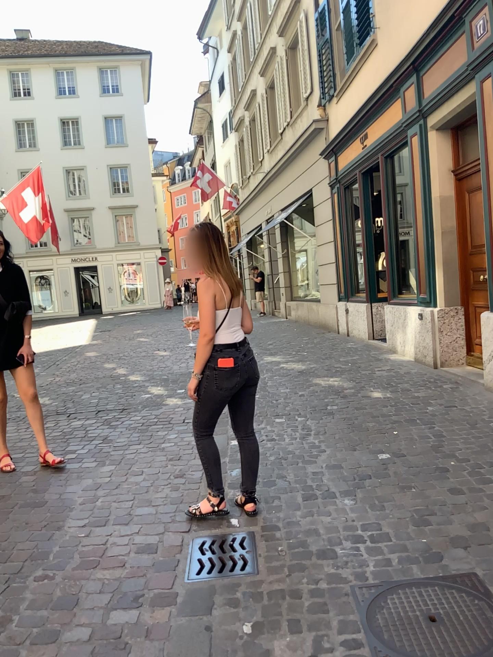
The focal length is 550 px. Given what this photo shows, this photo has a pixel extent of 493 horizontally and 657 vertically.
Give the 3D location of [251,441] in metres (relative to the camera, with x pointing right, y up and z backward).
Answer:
(0.02, -0.62, -2.94)

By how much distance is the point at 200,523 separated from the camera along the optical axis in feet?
9.34

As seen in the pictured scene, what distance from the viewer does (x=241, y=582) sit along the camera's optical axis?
2.30 metres

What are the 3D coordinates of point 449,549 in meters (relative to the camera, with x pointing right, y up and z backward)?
(0.88, -0.98, -2.40)

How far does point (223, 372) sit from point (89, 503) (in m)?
1.21

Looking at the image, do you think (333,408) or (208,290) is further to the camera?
(333,408)

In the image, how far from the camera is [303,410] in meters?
4.90

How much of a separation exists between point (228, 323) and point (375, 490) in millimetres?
1281

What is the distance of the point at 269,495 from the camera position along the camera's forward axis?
316 centimetres

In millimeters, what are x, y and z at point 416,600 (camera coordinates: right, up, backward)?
(637, -1037, -2070)

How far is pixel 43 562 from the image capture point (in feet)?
8.40

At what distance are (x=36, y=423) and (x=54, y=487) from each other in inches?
22.0

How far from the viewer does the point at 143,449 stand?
411 cm

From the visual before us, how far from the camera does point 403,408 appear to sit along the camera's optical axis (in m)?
4.67

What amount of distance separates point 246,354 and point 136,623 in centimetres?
134

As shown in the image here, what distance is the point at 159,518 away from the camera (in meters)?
2.94

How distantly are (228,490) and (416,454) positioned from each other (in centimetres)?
127

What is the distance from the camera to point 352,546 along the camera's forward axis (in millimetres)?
2498

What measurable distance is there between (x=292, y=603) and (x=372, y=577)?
0.36 meters
